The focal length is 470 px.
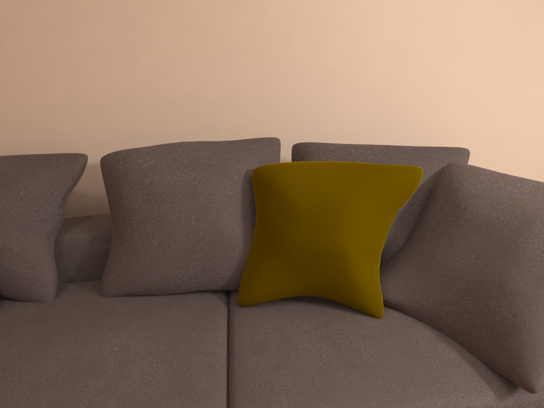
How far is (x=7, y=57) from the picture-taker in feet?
7.30

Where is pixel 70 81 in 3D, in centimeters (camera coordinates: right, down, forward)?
(-98, -59, 229)

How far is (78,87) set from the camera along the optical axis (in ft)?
7.54

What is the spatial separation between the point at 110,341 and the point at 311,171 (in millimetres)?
921

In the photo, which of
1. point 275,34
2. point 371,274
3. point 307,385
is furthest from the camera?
point 275,34

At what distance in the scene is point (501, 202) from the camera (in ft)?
4.98

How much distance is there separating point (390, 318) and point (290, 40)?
4.67 feet

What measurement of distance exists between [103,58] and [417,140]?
1.65 m

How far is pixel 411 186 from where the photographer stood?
1.66 metres

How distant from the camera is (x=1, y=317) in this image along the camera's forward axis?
1.81 meters

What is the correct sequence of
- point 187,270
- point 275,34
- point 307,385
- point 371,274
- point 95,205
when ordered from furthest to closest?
1. point 95,205
2. point 275,34
3. point 187,270
4. point 371,274
5. point 307,385

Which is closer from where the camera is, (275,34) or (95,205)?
(275,34)

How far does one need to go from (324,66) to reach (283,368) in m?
1.54

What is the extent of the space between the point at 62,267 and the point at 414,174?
1.54 m

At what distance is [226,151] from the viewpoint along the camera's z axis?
77.6 inches

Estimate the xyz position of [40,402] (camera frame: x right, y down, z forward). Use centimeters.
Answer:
(-65, 56, 132)

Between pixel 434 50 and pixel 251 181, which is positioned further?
pixel 434 50

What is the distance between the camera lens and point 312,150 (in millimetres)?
2098

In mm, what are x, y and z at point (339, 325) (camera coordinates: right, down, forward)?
(225, 407, 1579)

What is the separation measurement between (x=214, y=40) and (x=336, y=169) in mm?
986

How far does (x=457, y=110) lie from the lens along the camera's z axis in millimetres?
2495

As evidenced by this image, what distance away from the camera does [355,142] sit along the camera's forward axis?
8.21ft

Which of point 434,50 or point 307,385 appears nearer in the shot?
point 307,385
